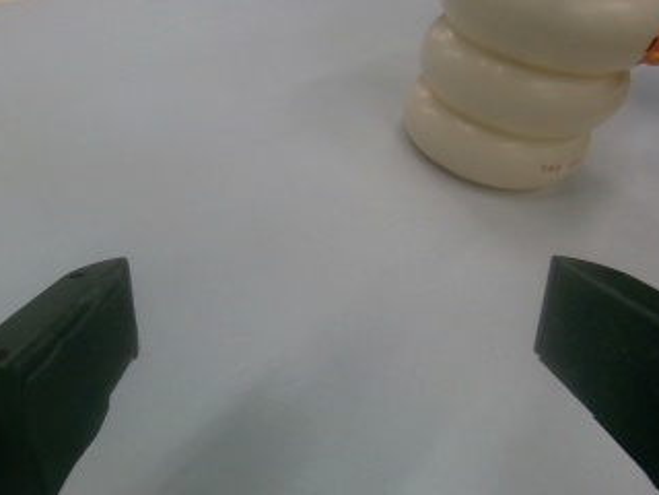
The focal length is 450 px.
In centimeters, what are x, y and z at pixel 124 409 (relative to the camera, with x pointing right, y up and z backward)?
(-6.4, -5.0, -13.4)

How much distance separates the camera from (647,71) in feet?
1.35

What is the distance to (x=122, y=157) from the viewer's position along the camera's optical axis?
0.700ft

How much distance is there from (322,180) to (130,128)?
106 millimetres

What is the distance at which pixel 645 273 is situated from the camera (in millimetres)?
222

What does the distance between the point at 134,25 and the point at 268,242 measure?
0.23 metres

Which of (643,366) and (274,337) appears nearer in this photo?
(643,366)

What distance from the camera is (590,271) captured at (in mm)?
85

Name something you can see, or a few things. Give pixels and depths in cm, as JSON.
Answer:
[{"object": "cream ringed pot", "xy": [530, 87], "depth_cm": 20.1}]

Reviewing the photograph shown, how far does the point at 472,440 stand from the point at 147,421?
0.10 metres

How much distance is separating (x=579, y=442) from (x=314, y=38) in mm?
315

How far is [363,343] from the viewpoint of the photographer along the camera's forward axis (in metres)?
0.17

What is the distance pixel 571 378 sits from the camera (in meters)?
0.09

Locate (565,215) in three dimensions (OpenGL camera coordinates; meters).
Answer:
(0.122, 0.017, -0.243)

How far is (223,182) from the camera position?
8.42 inches

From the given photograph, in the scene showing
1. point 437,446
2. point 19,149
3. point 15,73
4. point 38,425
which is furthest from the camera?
point 15,73

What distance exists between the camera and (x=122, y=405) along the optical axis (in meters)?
0.14

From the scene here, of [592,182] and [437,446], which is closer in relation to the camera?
[437,446]
